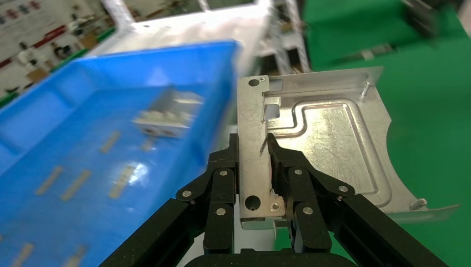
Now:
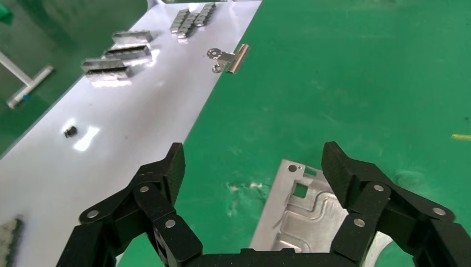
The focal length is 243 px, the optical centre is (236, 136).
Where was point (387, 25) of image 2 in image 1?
[405, 142]
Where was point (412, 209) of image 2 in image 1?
on the gripper
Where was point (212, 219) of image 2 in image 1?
out of view
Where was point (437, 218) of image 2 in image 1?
on the gripper
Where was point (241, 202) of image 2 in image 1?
out of view
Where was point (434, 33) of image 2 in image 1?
[447, 147]
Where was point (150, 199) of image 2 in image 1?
on the gripper
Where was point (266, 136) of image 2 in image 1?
out of view
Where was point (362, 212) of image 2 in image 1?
on the gripper
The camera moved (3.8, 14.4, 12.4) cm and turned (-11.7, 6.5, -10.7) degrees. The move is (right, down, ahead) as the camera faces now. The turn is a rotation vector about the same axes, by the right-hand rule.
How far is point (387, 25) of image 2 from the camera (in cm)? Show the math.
In image 1: (405, 142)
Lens distortion: small
Corrected for the turn = (405, 142) rotated by (11.7, -6.5, 10.7) degrees = (368, 121)
Disparity in y = 121 - 25 = 96 px
Pixels from centre = 121 - 136 = -15 px
Depth = (focal length * move down - pixels from centre * move ahead) / disparity = (243 * 14.4 - (-15) * 12.4) / 96 = (3499.2 - (-186)) / 96 = 3685.2 / 96 = 38.4 cm
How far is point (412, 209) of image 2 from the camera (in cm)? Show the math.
In image 1: it moves with the camera, so can't triangulate
Depth: about 9.7 cm
